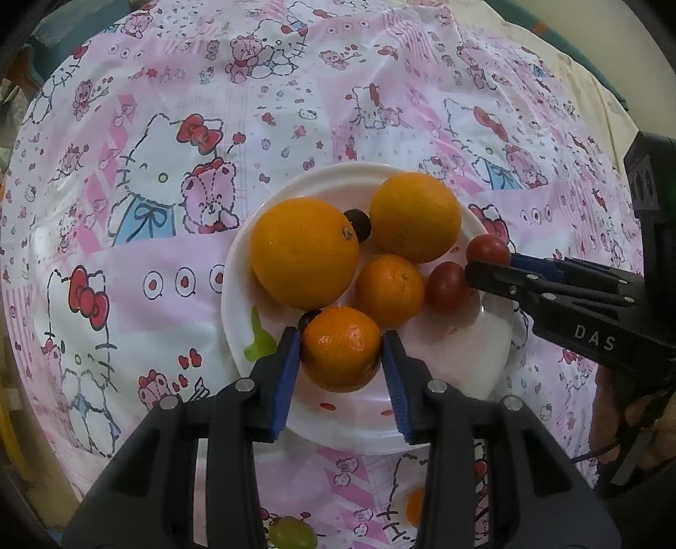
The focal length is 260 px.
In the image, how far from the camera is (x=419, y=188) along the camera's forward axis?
0.149 m

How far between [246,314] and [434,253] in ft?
0.407

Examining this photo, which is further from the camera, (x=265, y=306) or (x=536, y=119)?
(x=536, y=119)

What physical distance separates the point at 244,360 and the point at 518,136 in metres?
0.380

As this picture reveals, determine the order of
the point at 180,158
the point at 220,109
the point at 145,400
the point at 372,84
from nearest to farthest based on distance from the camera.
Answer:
the point at 145,400 < the point at 180,158 < the point at 220,109 < the point at 372,84

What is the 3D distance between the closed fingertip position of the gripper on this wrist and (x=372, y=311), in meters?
0.032

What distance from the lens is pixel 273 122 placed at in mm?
187

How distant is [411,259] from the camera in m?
0.166

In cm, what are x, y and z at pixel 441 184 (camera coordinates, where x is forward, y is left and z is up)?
(15.6, -6.7, 5.7)

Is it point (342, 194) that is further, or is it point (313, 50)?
point (313, 50)

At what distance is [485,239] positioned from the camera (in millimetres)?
156

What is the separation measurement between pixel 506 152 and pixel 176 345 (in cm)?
36.1

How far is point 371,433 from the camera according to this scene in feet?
0.420

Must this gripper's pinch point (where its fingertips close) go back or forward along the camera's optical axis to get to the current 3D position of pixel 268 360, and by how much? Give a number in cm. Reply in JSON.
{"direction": "back", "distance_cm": 3.6}

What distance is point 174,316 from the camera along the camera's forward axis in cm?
13.4

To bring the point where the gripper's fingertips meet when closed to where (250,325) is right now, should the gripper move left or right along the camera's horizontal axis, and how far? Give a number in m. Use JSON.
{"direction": "left", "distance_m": 0.051}

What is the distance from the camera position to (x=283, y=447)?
0.128 m

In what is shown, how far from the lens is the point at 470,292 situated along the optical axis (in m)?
0.169

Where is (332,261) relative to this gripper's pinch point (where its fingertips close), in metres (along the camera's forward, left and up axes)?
(0.002, 0.003, 0.040)

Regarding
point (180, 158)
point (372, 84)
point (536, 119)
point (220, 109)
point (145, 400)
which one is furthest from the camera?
point (536, 119)

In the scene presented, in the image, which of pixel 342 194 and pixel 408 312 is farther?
pixel 342 194

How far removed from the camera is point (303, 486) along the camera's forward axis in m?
0.124

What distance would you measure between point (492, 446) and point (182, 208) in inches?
8.24

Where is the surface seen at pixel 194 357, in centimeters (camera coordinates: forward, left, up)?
(13.2, 8.7, -5.2)

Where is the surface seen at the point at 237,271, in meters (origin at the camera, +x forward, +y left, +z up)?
(0.145, 0.060, 0.000)

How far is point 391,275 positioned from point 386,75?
0.755 feet

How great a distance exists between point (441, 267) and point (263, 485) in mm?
190
